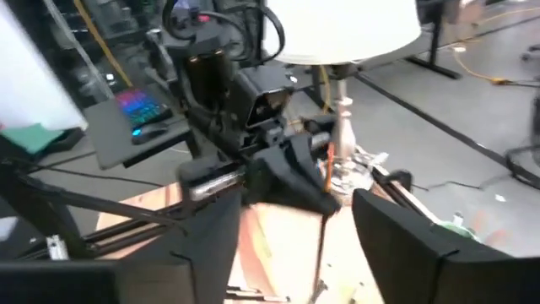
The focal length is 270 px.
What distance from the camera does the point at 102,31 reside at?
2921mm

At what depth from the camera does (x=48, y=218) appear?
1.800ft

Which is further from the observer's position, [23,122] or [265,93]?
[23,122]

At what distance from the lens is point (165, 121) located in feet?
3.257

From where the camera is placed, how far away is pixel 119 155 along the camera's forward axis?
34.46 inches

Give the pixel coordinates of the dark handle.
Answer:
(321, 239)

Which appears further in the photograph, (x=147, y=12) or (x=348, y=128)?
(x=147, y=12)

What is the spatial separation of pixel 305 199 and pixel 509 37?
429.3cm

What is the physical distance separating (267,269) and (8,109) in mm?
3543

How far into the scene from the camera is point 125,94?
4.065 ft

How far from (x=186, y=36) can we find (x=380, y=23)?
10.76 inches

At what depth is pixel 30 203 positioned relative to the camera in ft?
1.692

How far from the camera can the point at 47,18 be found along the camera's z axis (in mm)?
2710

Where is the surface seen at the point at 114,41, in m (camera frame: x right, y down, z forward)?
(-1.774, -1.206, 2.972)

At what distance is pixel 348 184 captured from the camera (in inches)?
25.15

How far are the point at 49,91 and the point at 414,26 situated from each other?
358.8 centimetres

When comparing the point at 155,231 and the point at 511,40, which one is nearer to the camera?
the point at 155,231

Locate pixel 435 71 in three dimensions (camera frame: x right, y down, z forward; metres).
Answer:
(1.717, -0.868, 2.930)
